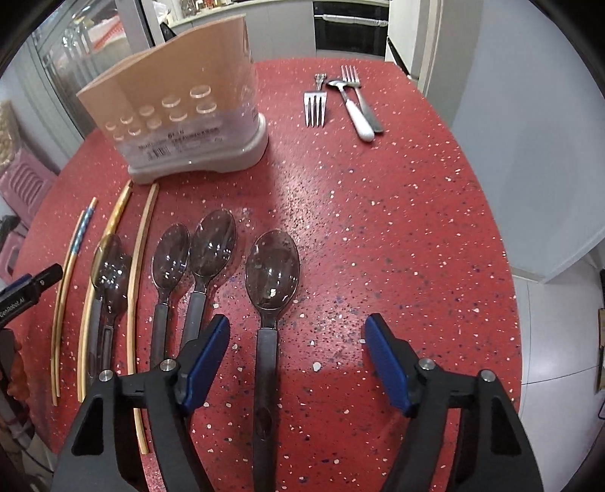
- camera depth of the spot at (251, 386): 116 mm
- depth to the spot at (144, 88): 103 mm
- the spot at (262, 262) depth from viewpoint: 135 mm
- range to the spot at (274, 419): 104 mm
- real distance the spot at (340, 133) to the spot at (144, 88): 184 mm
